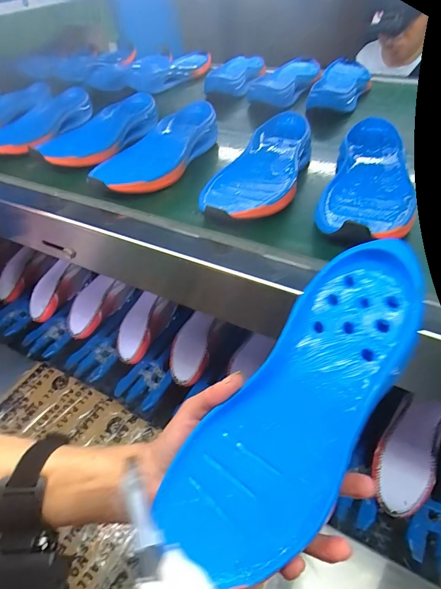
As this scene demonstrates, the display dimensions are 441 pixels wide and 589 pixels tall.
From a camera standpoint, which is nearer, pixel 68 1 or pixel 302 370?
pixel 302 370

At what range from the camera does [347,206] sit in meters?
0.400

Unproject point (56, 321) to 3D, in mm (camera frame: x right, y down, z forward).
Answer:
(-393, 65, 877)

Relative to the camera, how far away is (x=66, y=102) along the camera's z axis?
648 mm

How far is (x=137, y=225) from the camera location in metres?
0.427

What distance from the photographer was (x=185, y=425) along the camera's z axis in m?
0.276

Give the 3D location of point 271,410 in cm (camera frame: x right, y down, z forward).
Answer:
(3.5, 8.0, 25.2)

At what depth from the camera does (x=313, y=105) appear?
1.987 ft

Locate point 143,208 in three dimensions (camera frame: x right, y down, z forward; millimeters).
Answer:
(-97, -107, 459)

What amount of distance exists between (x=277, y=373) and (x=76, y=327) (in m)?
0.690

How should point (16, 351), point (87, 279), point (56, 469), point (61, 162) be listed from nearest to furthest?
point (56, 469), point (61, 162), point (16, 351), point (87, 279)

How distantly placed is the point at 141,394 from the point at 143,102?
54.2 cm

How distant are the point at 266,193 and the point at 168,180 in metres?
0.137

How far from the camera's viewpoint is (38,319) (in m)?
0.885

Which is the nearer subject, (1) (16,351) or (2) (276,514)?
(2) (276,514)

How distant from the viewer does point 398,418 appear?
1.909ft

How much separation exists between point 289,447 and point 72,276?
2.618ft

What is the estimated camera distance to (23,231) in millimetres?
515

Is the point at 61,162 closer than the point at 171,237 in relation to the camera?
No

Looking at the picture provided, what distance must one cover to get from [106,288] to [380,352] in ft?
2.332

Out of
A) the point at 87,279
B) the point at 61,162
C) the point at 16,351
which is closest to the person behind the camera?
the point at 61,162

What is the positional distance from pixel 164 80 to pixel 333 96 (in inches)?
14.92

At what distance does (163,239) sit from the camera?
0.390 m
